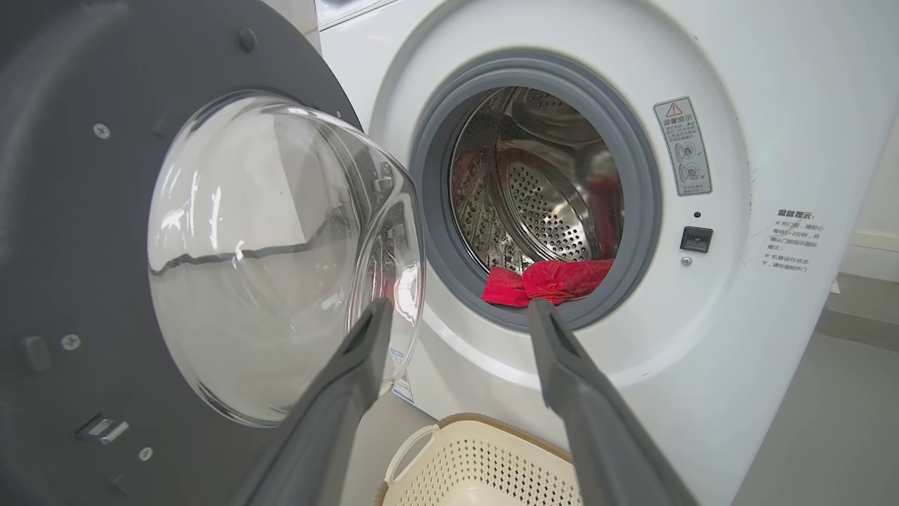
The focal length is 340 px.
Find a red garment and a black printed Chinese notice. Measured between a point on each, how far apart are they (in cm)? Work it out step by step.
Red garment: at (557, 282), depth ~ 47.8 cm
Black printed Chinese notice: at (791, 244), depth ~ 24.6 cm
Difference in the image plane ~ 11.5 cm
Depth difference = 47.8 - 24.6 = 23.2 cm
Distance = sqrt(difference in the image plane**2 + depth difference**2) = sqrt(11.5**2 + 23.2**2) = 25.9 cm
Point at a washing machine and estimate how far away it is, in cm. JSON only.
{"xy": [700, 109], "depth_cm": 26.7}
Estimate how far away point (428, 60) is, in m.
0.41
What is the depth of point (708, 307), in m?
0.31
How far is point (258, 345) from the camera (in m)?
0.23
